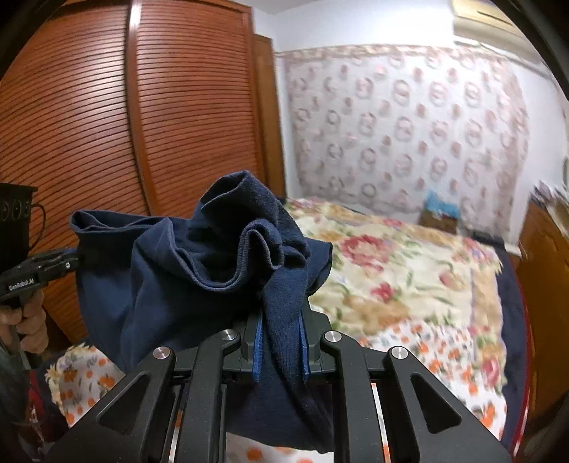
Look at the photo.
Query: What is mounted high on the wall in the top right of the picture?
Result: An air conditioner
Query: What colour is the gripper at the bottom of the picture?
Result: The gripper is black.
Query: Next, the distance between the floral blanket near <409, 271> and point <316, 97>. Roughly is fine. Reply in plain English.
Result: 172 cm or so.
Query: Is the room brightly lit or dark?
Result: Brightly lit
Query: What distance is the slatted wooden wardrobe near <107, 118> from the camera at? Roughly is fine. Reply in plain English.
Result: It's roughly 55 cm from the lens.
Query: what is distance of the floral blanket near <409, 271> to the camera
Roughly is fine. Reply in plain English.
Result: It's roughly 82 cm from the lens.
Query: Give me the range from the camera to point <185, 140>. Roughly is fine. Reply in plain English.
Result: 84 cm or so.
